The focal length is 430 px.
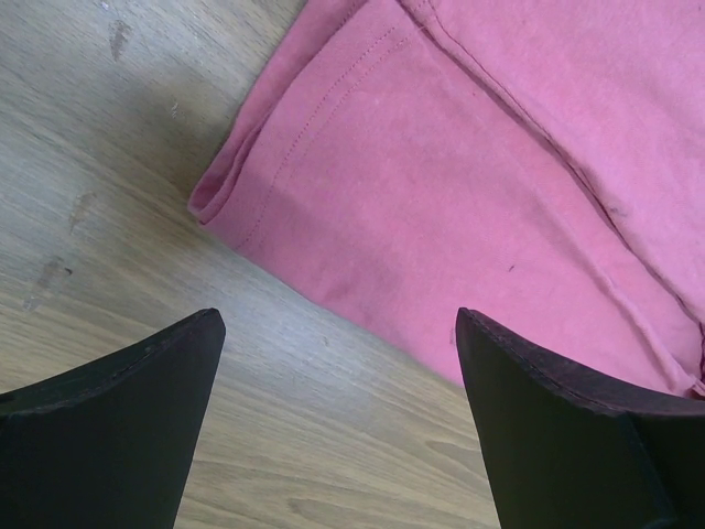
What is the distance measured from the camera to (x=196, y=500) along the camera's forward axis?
223mm

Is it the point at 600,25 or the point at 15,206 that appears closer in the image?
the point at 15,206

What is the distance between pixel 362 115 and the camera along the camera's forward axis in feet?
0.607

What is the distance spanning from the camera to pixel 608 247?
275mm

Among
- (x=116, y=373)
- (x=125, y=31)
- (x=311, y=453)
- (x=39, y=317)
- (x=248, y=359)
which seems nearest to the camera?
(x=116, y=373)

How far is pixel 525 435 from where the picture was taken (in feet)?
0.308

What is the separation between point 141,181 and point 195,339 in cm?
7.3

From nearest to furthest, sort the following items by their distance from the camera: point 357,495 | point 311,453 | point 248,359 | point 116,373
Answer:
point 116,373 < point 248,359 < point 311,453 < point 357,495

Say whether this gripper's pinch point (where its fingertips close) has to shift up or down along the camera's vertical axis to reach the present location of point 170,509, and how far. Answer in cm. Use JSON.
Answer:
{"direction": "down", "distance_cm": 4.5}

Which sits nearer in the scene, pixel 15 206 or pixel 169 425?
pixel 169 425

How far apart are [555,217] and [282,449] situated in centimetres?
20.2

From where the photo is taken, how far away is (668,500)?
0.056m

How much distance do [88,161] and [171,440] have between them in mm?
105

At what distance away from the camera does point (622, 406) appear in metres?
0.067

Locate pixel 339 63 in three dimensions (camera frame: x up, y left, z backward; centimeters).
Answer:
(8.4, 0.6, -17.4)

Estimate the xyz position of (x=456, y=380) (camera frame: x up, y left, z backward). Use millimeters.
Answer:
(-67, -62, -264)

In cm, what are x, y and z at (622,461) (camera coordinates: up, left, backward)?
(-2.7, -3.8, -6.0)

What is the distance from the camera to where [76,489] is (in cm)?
7.4

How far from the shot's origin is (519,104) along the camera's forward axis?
213 mm

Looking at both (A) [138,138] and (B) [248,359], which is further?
(B) [248,359]

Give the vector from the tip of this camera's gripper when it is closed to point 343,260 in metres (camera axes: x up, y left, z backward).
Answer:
(0.021, 0.000, -0.057)

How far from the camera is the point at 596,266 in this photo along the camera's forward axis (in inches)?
10.84

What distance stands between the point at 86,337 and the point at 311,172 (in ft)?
0.376

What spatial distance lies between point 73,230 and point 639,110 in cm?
29.1

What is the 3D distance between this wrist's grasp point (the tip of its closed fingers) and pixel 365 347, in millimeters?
84

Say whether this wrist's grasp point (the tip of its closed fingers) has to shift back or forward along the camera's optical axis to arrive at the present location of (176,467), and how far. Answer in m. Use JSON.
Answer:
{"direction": "back", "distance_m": 0.036}

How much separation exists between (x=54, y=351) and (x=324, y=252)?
11.8 cm
